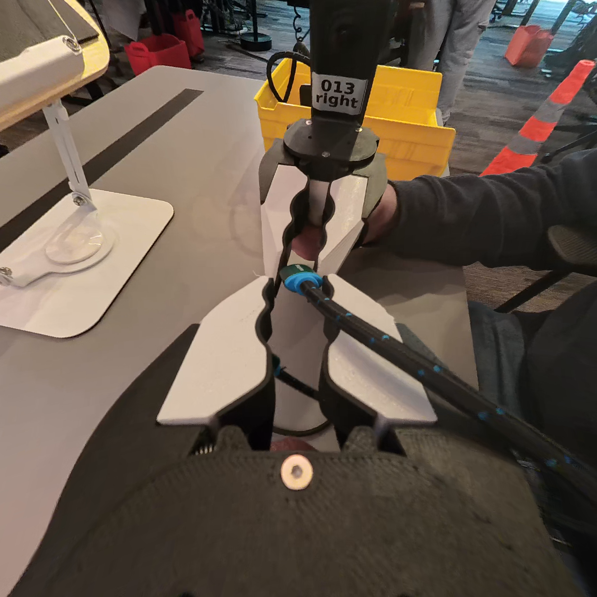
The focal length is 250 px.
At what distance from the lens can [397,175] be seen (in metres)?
0.402

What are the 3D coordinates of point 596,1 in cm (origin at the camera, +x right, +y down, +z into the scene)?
(430.8, -429.0, 361.7)

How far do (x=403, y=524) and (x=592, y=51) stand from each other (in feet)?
15.750

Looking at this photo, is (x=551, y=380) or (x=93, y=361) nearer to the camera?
(x=551, y=380)

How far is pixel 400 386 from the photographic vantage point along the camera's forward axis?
7.0 centimetres

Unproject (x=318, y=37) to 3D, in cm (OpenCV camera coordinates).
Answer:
(1.2, -15.7, 15.1)

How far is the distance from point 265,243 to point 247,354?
0.098 m

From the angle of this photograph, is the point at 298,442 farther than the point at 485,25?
No

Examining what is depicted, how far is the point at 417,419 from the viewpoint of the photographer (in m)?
0.062

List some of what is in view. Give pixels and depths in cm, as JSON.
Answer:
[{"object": "grey table", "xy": [161, 168], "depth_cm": 42.9}, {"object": "orange cone", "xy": [549, 106], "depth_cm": 95.0}, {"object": "yellow bin", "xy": [404, 135], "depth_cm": 35.0}]

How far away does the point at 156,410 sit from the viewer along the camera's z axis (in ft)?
0.210

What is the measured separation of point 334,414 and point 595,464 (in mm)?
226

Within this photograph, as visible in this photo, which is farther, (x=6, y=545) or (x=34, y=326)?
(x=34, y=326)

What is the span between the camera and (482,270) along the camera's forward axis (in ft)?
4.191

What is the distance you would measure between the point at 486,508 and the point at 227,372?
6.5 cm

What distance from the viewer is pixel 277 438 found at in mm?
222

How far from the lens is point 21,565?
17.4 cm

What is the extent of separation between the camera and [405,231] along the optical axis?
0.295 meters
